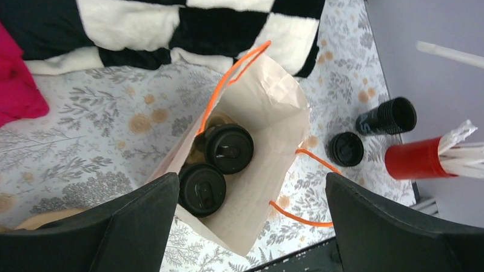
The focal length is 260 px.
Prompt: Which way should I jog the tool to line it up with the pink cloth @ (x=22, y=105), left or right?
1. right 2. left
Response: 2.

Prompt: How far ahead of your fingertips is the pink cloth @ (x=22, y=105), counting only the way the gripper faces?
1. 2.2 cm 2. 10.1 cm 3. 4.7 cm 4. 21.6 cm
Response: 4.

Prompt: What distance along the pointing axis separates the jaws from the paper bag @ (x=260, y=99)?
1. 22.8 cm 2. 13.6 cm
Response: 1.

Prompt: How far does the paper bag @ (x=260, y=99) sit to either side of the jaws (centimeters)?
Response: Right by 0.7 cm

